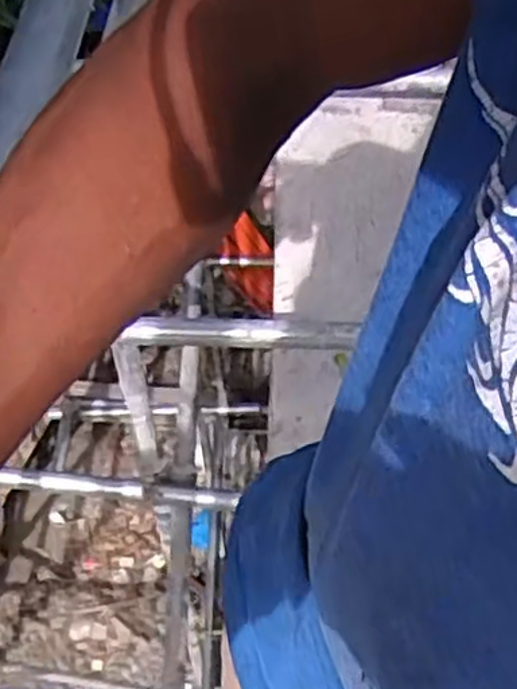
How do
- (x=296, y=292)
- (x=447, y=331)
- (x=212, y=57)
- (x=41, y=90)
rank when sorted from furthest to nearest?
(x=296, y=292) → (x=41, y=90) → (x=212, y=57) → (x=447, y=331)

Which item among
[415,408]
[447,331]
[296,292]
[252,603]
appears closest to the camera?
[447,331]

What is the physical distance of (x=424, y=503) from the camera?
0.848ft

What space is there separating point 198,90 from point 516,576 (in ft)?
0.574

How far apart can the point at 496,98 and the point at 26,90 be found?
427 millimetres

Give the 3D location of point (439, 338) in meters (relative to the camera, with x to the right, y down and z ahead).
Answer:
(0.047, -0.002, 0.222)

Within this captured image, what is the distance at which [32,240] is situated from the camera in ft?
0.903

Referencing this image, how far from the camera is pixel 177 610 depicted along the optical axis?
1762mm

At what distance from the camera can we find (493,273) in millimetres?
197

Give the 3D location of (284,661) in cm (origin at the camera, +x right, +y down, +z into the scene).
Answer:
(1.5, 18.0, 49.5)

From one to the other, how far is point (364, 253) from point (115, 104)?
54.41 inches

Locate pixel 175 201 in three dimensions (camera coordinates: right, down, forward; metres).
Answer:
(-0.027, -0.048, 0.284)

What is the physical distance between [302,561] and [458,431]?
25.6 centimetres

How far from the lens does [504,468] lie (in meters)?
0.206

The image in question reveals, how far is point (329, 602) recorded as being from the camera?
37.5cm

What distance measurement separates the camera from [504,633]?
238 millimetres

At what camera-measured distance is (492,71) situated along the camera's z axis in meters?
0.210

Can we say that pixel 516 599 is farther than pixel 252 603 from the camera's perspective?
No

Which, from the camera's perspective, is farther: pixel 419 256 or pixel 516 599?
pixel 419 256

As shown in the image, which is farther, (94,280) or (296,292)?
(296,292)

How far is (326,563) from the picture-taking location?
368 mm

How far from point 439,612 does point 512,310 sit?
0.118 m

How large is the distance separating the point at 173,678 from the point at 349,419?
154.2cm
